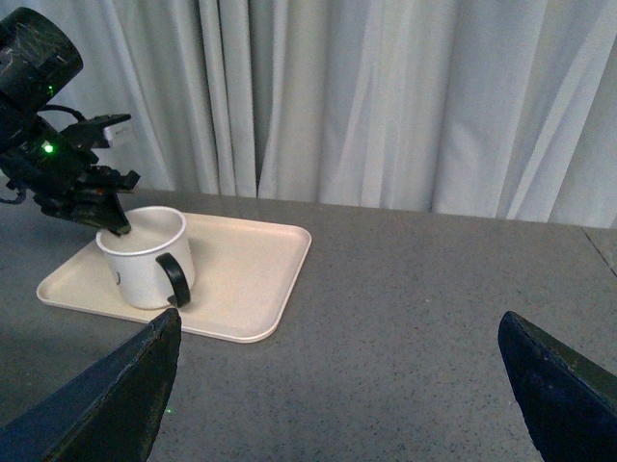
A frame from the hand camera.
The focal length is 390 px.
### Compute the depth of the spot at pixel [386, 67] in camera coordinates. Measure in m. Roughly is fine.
0.52 m

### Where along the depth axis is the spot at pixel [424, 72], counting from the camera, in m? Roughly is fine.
0.54 m

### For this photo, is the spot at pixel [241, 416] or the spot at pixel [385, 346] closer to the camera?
the spot at pixel [241, 416]

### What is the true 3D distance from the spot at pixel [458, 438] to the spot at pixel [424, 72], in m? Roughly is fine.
0.46 m

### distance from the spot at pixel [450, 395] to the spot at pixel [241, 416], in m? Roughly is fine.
0.19 m

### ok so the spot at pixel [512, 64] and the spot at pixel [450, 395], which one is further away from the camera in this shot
the spot at pixel [512, 64]

